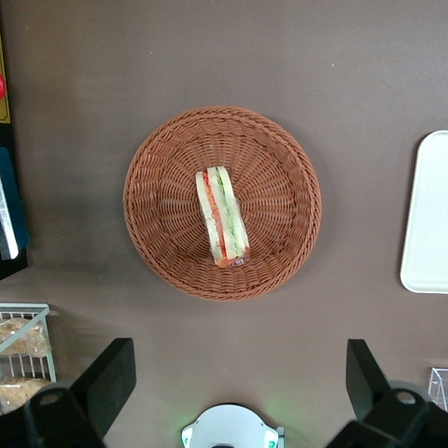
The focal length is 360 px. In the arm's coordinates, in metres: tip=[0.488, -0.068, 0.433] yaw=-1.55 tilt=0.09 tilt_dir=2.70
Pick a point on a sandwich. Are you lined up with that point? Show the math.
Sandwich: at (229, 243)
Going straight down, the gripper lands at: (271, 197)
Error right in the image ≈ -0.054 m
Error up in the image ≈ -0.046 m
Image right, in the arm's axes = (cos(yaw), sin(yaw)) = (cos(-1.55), sin(-1.55)) = (0.021, -1.000)
Image up, in the arm's axes = (-sin(yaw), cos(yaw)) = (1.000, 0.021)
Move = error right × image right + error up × image up = -0.054 × (0.021, -1.000) + (-0.046) × (1.000, 0.021) = (-0.047, 0.053) m
Goal = tip + move = (0.488, -0.068) + (-0.047, 0.053) = (0.441, -0.015) m
Length of the move = √((-0.047)² + 0.053²) = 0.071 m
Lined up (within 0.02 m)? 0.071 ≥ 0.02, so no
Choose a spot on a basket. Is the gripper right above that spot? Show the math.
Basket: at (271, 170)
Going straight down, the gripper lands at: (271, 197)
Error right in the image ≈ 0.000 m
Error up in the image ≈ 0.043 m
Image right, in the arm's axes = (cos(yaw), sin(yaw)) = (cos(-1.55), sin(-1.55)) = (0.021, -1.000)
Image up, in the arm's axes = (-sin(yaw), cos(yaw)) = (1.000, 0.021)
Move = error right × image right + error up × image up = 0.000 × (0.021, -1.000) + 0.043 × (1.000, 0.021) = (0.043, 0.001) m
Goal = tip + move = (0.488, -0.068) + (0.043, 0.001) = (0.531, -0.067) m
Length of the move = √(0.043² + 0.001²) = 0.043 m
Lined up (within 0.02 m)? 0.043 ≥ 0.02, so no
